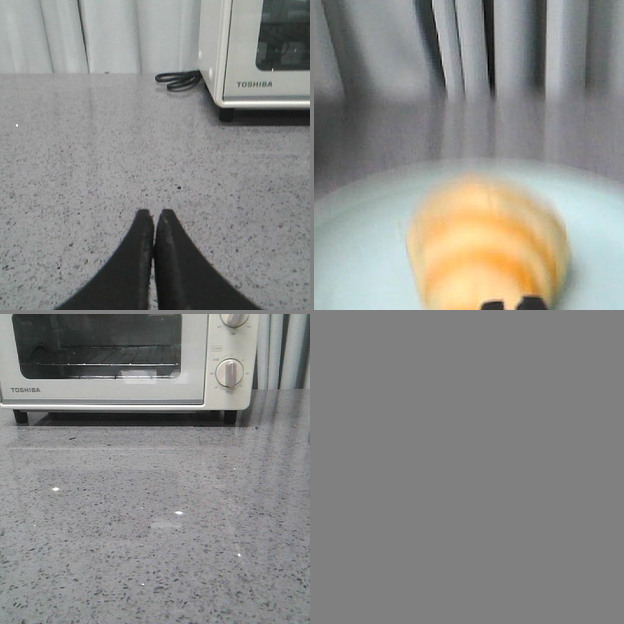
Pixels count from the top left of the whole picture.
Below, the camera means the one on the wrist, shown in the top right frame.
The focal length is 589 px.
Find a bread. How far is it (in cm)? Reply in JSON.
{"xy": [487, 250], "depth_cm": 26.3}
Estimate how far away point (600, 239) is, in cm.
34.2
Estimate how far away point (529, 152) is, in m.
0.500
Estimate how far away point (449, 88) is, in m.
0.673
